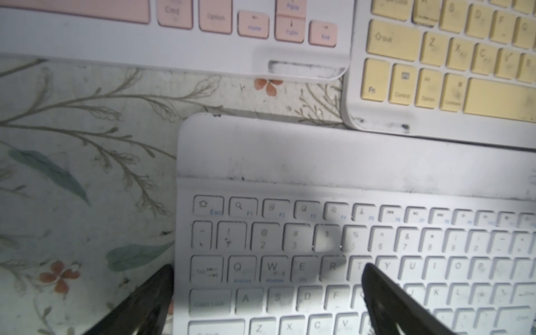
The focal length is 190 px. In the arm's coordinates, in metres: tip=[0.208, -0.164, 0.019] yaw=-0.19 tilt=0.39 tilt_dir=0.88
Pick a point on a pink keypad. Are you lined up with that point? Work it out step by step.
Pink keypad: pixel (215, 20)
Where the gripper would land: (266, 269)
Offset right in the picture ≈ -0.023 m
Offset up in the picture ≈ 0.112 m
Picture right, in the arm's axes = (cos(yaw), sin(yaw)) = (cos(-0.19), sin(-0.19)) = (0.982, -0.189)
Picture up, in the arm's axes = (-sin(yaw), cos(yaw)) = (0.189, 0.982)
Move = offset right · picture right + offset up · picture up = -0.023 · (0.982, -0.189) + 0.112 · (0.189, 0.982) = (-0.001, 0.114) m
Target = tip + move = (0.208, -0.164) + (-0.001, 0.114) = (0.207, -0.050) m
Distance to move = √((-0.001)² + 0.114²) = 0.114 m
Lined up (within 0.02 m)? 0.114 ≥ 0.02, so no
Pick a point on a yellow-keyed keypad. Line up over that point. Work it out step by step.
Yellow-keyed keypad: pixel (375, 87)
Where the gripper would land: (266, 269)
Offset right in the picture ≈ 0.056 m
Offset up in the picture ≈ 0.088 m
Picture right, in the arm's axes = (cos(yaw), sin(yaw)) = (cos(-0.19), sin(-0.19)) = (0.982, -0.189)
Picture up, in the arm's axes = (-sin(yaw), cos(yaw)) = (0.189, 0.982)
Move = offset right · picture right + offset up · picture up = 0.056 · (0.982, -0.189) + 0.088 · (0.189, 0.982) = (0.072, 0.076) m
Target = tip + move = (0.208, -0.164) + (0.072, 0.076) = (0.280, -0.088) m
Distance to move = √(0.072² + 0.076²) = 0.105 m
Lined up before moving (within 0.02 m)? 0.105 ≥ 0.02, so no
